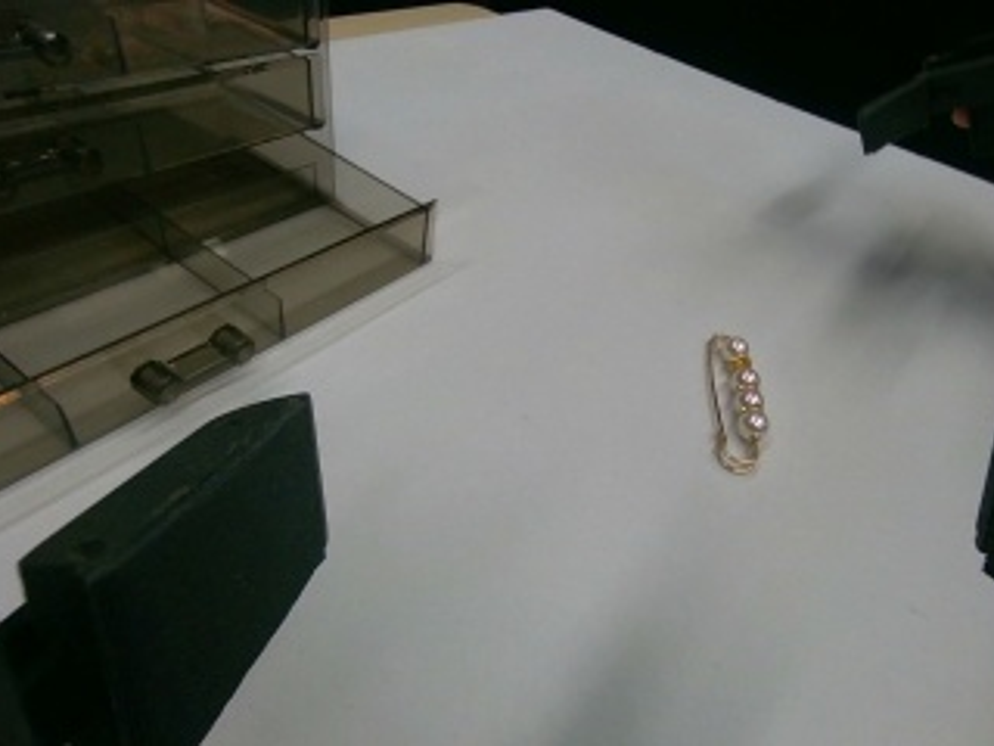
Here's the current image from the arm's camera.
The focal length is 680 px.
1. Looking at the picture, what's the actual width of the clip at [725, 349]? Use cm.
1.9 cm.
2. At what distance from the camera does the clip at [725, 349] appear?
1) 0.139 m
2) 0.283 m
2
